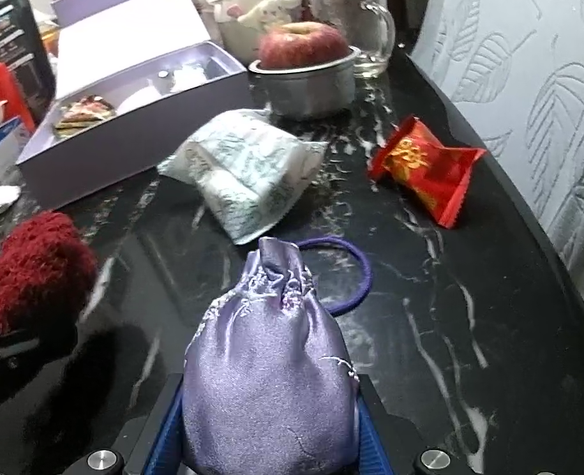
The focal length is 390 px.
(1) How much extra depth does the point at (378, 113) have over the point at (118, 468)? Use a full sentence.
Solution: The depth of the point at (378, 113) exceeds that of the point at (118, 468) by 272 mm.
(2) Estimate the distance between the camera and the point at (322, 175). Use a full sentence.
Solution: Looking through the camera, the point at (322, 175) is about 272 mm away.
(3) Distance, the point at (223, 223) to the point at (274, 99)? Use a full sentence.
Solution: Between the point at (223, 223) and the point at (274, 99), the distance is 152 mm.
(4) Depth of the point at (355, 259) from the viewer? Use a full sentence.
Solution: The z-distance from the camera to the point at (355, 259) is 205 mm.
